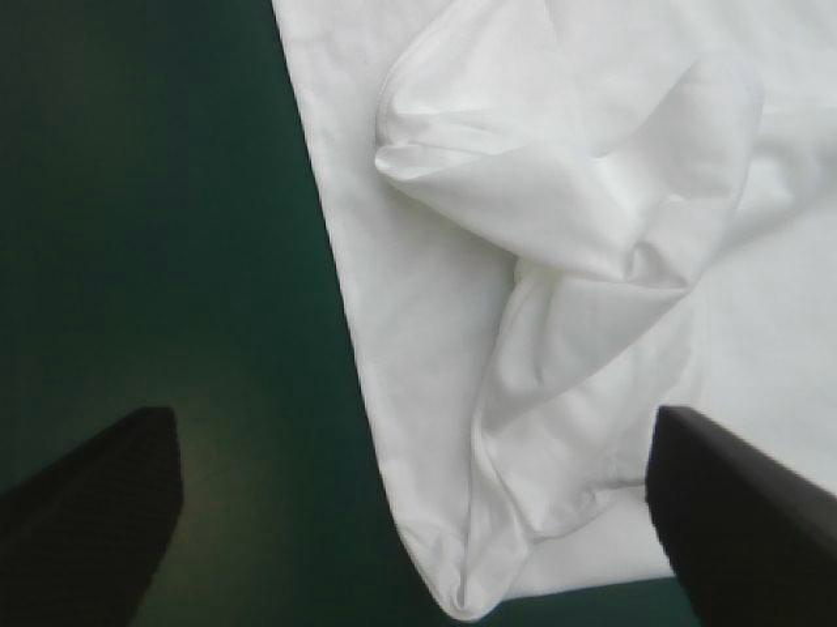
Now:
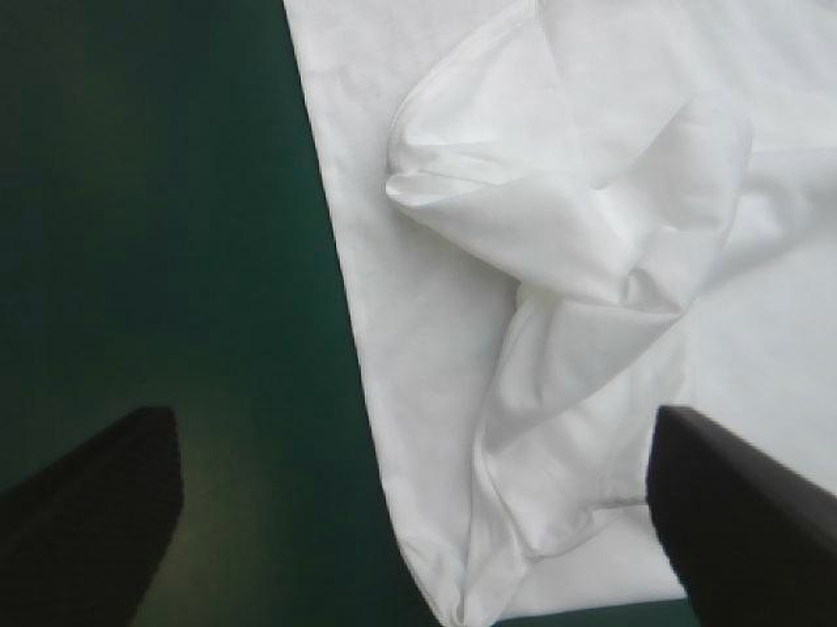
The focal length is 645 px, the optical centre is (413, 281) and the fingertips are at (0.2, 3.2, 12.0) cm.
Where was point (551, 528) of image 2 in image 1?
[553, 509]
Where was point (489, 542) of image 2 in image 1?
[490, 524]
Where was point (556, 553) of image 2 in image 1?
[559, 534]
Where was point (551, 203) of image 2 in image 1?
[549, 173]
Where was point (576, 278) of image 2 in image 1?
[576, 253]
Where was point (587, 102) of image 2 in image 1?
[588, 64]
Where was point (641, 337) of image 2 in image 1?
[646, 313]
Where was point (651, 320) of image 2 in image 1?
[657, 296]
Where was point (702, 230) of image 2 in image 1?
[711, 199]
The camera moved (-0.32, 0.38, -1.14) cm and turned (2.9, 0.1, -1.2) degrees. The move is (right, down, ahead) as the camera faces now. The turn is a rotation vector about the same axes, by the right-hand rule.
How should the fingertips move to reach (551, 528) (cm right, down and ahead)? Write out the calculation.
Same point in image 1: (553, 509)
Lens distortion: small
Corrected for the turn = (553, 509) rotated by (-2.9, -0.1, 1.2) degrees = (549, 549)
Shift in y = 549 - 528 = 21 px
Pixels from centre = 549 - 281 = 268 px
Depth = (focal length * move down - pixels from centre * move ahead) / shift = (645 * 0.38 - 268 * (-1.14)) / 21 = (245.1 - (-305.52)) / 21 = 550.62 / 21 = 26.2 cm
Right of the camera = (x - centre x) * depth / focal length = (551 - 413) * 26.2 / 645 = 5.6 cm
Down from the camera = (y - centre y) * depth / focal length = (528 - 281) * 26.2 / 645 = 10.0 cm
From the fingertips = (right, down, depth) - fingertips = (5.6, 10.0, 26.2) - (0.2, 3.2, 12.0) = (5.4, 6.8, 14.2) cm
Would the fingertips close on that exact spot? no
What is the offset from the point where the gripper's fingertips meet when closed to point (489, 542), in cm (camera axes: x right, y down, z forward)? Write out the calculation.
Same point in image 1: (490, 524)
Lens distortion: small
Corrected for the turn = (490, 524) rotated by (-2.9, -0.1, 1.2) degrees = (485, 564)
Shift in y = 564 - 542 = 22 px
Pixels from centre = 564 - 281 = 283 px
Depth = (focal length * move down - pixels from centre * move ahead) / shift = (645 * 0.38 - 283 * (-1.14)) / 22 = (245.1 - (-322.62)) / 22 = 567.72 / 22 = 25.8 cm
Right of the camera = (x - centre x) * depth / focal length = (489 - 413) * 25.8 / 645 = 3.0 cm
Down from the camera = (y - centre y) * depth / focal length = (542 - 281) * 25.8 / 645 = 10.4 cm
From the fingertips = (right, down, depth) - fingertips = (3.0, 10.4, 25.8) - (0.2, 3.2, 12.0) = (2.8, 7.2, 13.8) cm
Would the fingertips close on that exact spot? no
